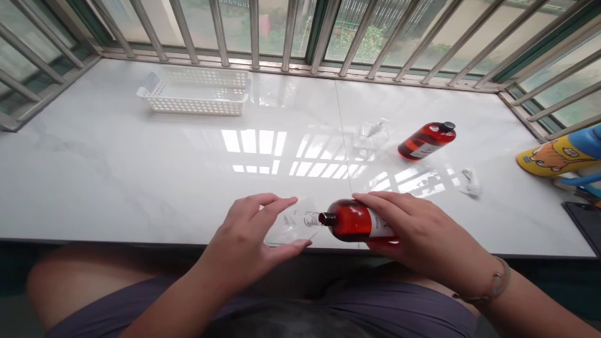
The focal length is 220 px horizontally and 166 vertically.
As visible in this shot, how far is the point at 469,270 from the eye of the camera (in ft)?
0.849

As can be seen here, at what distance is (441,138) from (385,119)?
0.138m

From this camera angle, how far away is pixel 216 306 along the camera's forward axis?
261 millimetres

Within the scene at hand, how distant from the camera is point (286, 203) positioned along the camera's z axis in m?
0.306

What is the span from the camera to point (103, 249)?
1.629ft

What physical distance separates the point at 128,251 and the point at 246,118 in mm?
716

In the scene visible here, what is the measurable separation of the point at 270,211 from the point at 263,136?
0.942 m

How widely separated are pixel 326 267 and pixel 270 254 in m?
0.918

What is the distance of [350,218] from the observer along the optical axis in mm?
304

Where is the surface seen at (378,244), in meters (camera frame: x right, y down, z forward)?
(0.106, 0.133, 0.330)

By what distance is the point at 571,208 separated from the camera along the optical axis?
0.583 m

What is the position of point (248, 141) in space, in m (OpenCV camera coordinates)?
(-0.296, -0.213, 1.231)

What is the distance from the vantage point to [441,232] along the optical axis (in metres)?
0.271

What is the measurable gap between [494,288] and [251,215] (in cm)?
26.6

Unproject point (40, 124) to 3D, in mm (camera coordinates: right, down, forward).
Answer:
(-623, -139, 488)

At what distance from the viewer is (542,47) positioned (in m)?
0.670

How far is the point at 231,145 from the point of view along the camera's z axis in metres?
1.278
